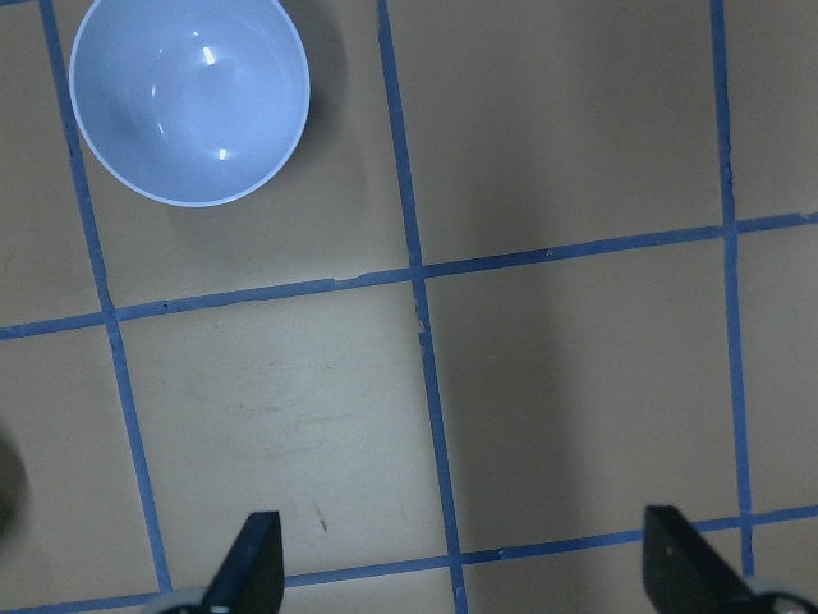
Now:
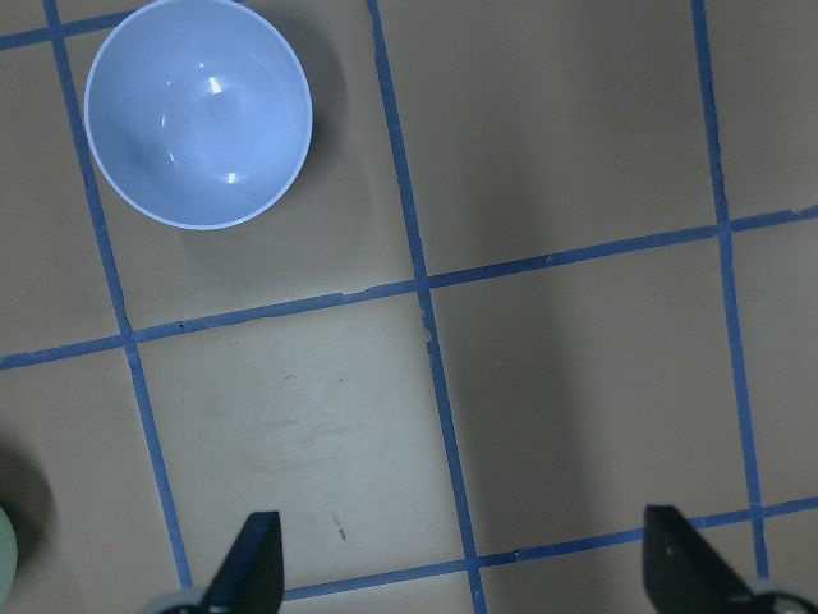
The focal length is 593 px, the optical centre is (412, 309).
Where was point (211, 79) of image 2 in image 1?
[205, 49]
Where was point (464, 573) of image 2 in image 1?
[446, 569]
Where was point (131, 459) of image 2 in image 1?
[108, 441]
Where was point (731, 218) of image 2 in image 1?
[738, 218]
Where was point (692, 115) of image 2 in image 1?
[703, 111]
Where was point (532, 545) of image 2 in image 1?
[517, 544]
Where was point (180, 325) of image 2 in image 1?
[165, 305]
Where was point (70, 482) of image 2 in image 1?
[46, 462]
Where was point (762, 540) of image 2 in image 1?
[749, 548]
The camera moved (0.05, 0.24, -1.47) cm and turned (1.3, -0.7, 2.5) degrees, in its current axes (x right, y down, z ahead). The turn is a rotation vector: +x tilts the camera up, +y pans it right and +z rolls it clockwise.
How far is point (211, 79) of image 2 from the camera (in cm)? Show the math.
Match in image 1: (205, 49)
Lens distortion: small
With the camera's turn undone = (205, 49) rotated by (-1.3, 0.7, -2.5) degrees = (204, 75)
Disparity in x = 204 − 211 = -7 px, too small to triangulate
Depth ≈ 44.4 cm
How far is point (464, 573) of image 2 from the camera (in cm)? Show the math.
Match in image 1: (446, 569)
Lens distortion: small
With the camera's turn undone = (446, 569) rotated by (-1.3, 0.7, -2.5) degrees = (465, 584)
Disparity in y = 584 − 573 = 11 px
Pixels from centre = 584 − 309 = 275 px
Depth = (focal length × move down − pixels from centre × move ahead) / disparity = (593 × 0.24 − 275 × (-1.47)) / 11 = (142.32 − (-404.25)) / 11 = 546.57 / 11 = 49.7 cm
